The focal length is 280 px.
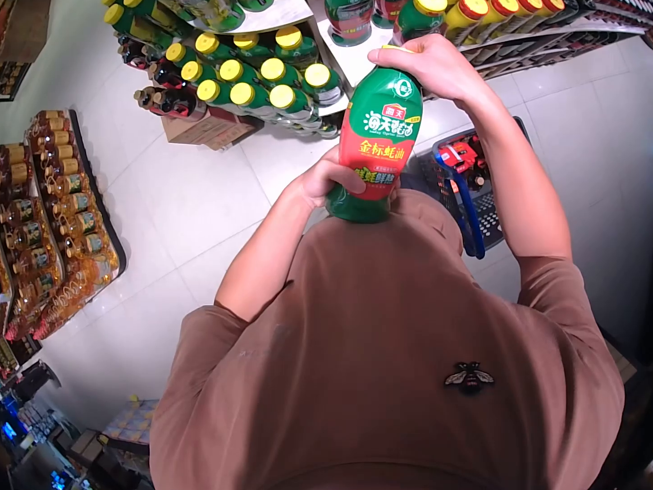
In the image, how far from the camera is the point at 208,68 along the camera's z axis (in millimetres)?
572

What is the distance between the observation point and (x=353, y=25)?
44.9 cm

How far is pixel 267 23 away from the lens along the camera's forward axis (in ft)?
1.327

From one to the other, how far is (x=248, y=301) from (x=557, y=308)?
0.386 metres

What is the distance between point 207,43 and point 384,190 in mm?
547

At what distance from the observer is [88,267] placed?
1586 mm

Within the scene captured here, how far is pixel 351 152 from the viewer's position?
327mm

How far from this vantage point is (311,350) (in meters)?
0.210

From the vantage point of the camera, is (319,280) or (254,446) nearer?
(254,446)

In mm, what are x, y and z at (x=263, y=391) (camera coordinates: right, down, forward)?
(-48, 111, 186)

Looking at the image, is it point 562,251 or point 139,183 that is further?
point 139,183

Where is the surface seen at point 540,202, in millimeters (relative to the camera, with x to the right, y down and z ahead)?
(245, -50, 246)

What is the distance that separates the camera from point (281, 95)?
54.7 centimetres

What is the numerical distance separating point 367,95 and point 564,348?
31.7 cm

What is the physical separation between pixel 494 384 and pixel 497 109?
26.5 cm

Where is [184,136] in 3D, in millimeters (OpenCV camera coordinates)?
(-616, -472, 1024)

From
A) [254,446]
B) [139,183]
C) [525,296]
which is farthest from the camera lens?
[139,183]

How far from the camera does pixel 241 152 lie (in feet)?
4.930

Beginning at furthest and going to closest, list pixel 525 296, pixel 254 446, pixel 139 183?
pixel 139 183 → pixel 525 296 → pixel 254 446

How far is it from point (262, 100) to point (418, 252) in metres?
0.540

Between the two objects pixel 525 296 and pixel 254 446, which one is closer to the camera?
pixel 254 446

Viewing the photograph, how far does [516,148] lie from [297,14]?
1.485 feet

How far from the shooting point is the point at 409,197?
0.526 metres
